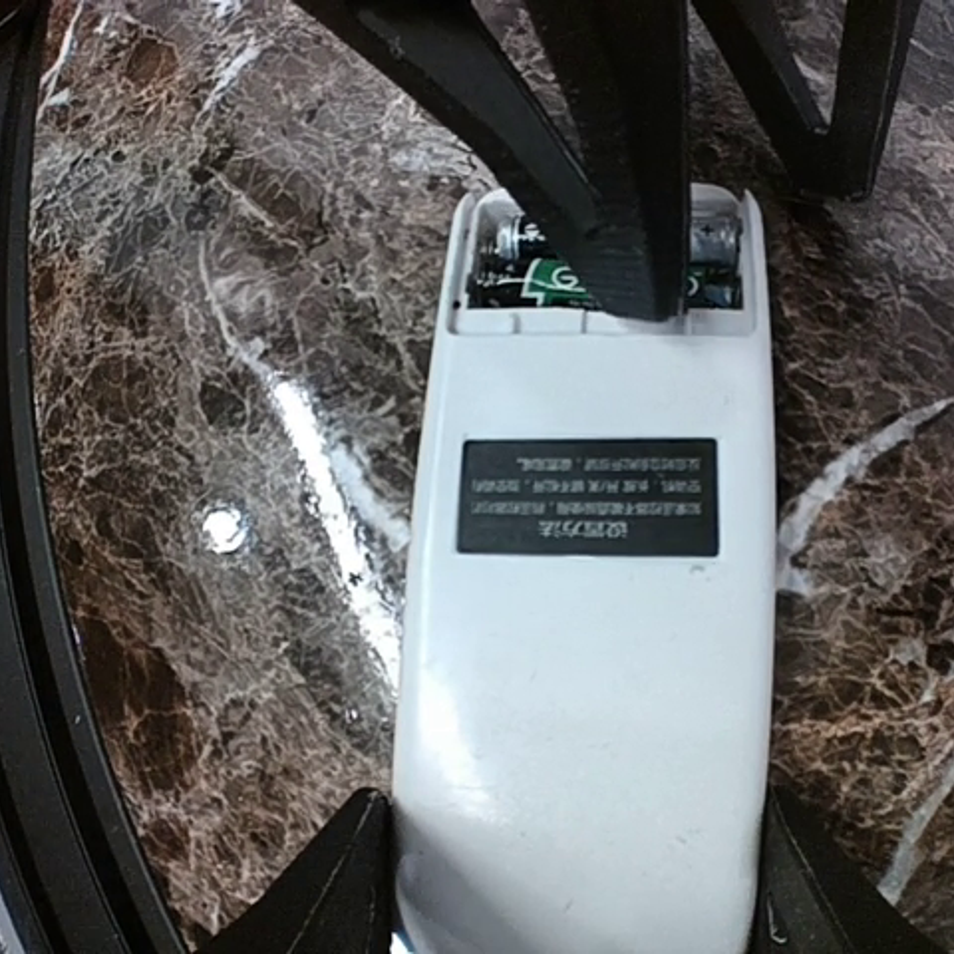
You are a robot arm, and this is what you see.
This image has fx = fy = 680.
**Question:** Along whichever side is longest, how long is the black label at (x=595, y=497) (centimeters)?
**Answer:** 3.6 centimetres

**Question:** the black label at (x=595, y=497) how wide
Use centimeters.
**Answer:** 1.6 centimetres

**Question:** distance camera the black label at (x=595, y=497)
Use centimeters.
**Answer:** 9.5 centimetres

